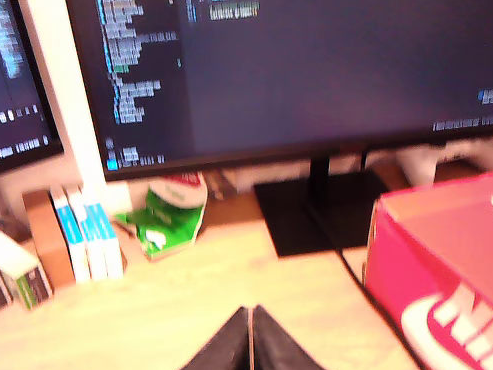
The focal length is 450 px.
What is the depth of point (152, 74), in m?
0.44
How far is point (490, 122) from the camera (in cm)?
52.0
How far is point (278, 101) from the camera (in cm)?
47.3
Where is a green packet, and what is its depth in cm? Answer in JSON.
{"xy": [166, 225], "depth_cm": 53.2}
